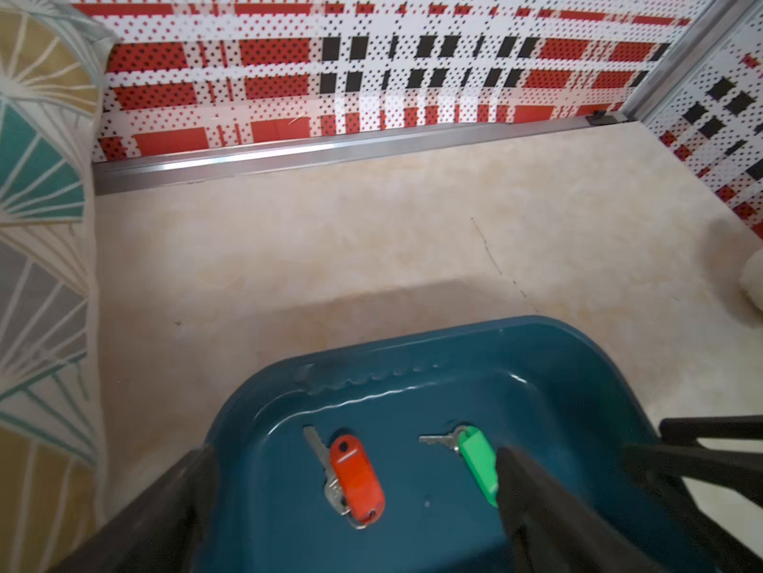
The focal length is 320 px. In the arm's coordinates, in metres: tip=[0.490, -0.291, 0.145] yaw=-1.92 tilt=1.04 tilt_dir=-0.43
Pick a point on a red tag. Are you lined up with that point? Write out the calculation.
Red tag: at (356, 483)
Where the gripper would land if it went straight down: (324, 483)
Offset right in the picture: about 0.019 m
Offset up in the picture: about 0.000 m
Picture right, in the arm's axes = (cos(yaw), sin(yaw)) = (cos(-1.92), sin(-1.92)) = (-0.342, -0.940)
Picture up, in the arm's axes = (-sin(yaw), cos(yaw)) = (0.940, -0.342)
Move = offset right * picture right + offset up * picture up = 0.019 * (-0.342, -0.940) + 0.000 * (0.940, -0.342) = (-0.006, -0.018) m
Goal = tip + move = (0.490, -0.291) + (-0.006, -0.018) = (0.484, -0.309) m
Distance to move = sqrt((-0.006)^2 + (-0.018)^2) = 0.019 m
Lined up (within 0.02 m)? 0.019 < 0.02, so yes
